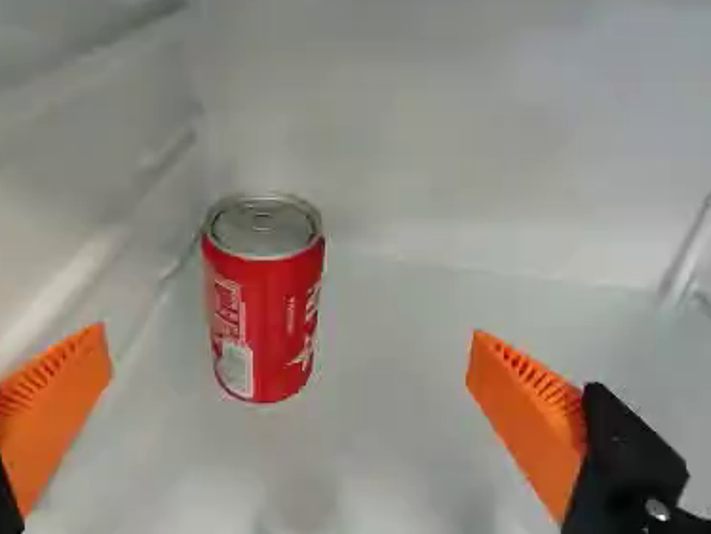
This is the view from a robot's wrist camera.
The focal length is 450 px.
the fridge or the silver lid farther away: The fridge
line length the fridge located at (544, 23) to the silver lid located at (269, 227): 212 mm
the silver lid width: 52 mm
